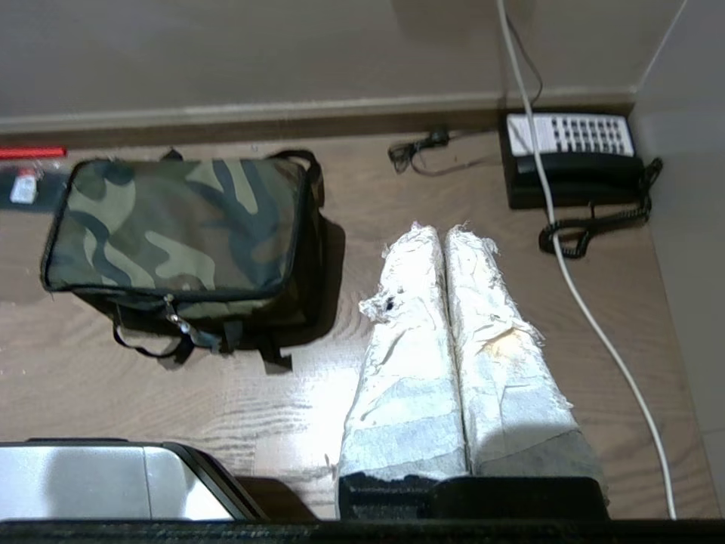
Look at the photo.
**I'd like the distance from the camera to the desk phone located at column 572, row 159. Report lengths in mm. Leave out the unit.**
723

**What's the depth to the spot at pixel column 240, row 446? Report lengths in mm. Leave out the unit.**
685

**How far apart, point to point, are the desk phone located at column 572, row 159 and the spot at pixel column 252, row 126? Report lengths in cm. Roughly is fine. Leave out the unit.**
53

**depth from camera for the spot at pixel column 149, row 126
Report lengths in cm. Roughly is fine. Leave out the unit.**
86

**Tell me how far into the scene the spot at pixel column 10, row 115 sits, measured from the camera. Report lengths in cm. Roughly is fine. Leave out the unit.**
86

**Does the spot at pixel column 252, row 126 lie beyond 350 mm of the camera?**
Yep.

